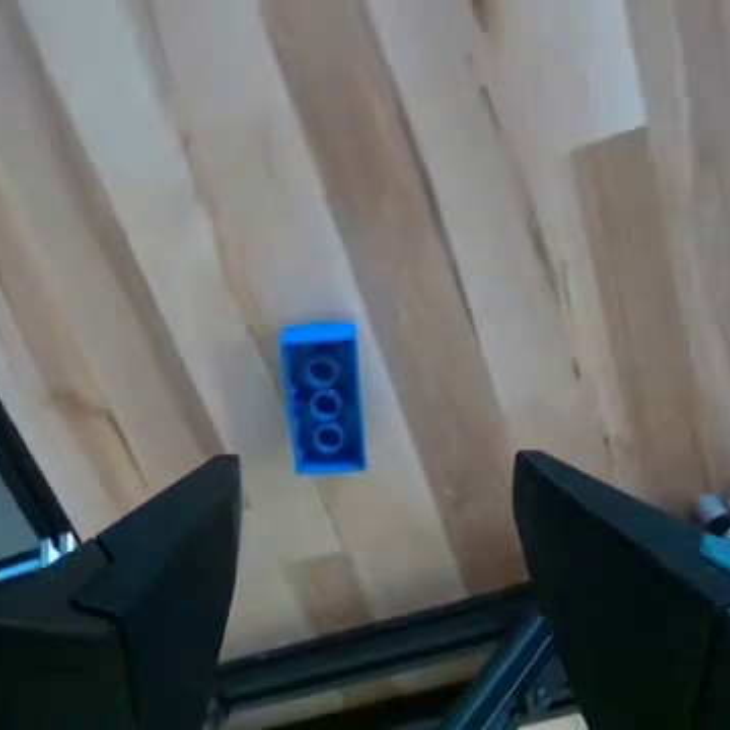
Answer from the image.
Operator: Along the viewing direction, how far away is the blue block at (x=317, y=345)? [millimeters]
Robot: 284
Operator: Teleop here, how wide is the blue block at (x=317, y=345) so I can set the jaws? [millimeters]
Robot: 32
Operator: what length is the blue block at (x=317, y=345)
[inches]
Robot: 2.7
